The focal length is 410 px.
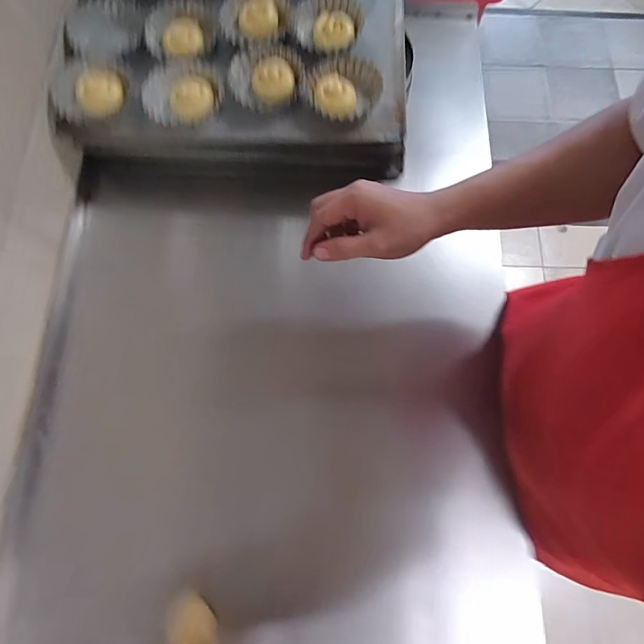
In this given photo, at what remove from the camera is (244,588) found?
1.676 feet

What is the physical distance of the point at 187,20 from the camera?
557mm

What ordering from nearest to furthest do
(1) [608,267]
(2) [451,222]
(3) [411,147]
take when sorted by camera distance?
(1) [608,267], (2) [451,222], (3) [411,147]

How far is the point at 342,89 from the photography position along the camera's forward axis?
1.655ft

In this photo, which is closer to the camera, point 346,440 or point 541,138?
point 346,440

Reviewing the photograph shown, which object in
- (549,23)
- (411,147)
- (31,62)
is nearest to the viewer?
(31,62)

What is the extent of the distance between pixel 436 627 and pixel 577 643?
41.01 inches

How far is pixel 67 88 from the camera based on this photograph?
20.43 inches

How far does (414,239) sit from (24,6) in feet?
1.714

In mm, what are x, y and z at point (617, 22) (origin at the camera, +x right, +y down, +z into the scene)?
(1496, -1517, 1883)

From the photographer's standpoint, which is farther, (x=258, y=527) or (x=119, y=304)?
(x=119, y=304)

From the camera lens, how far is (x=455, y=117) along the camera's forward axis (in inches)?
26.75

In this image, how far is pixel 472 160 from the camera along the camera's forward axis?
66.9 cm

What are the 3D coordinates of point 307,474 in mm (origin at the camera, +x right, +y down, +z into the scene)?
(-18, 209, 582)

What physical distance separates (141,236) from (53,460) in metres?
0.344

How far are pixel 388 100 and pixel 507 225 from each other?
0.249 m

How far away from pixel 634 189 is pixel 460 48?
0.593 m

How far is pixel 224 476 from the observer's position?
0.572 meters

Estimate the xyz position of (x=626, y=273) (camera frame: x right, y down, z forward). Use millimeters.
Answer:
(189, -31, 241)

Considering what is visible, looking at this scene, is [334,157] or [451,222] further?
[334,157]

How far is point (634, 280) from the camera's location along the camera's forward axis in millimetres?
230

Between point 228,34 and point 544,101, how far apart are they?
1.734 m

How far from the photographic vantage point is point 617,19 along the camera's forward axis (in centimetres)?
188.6
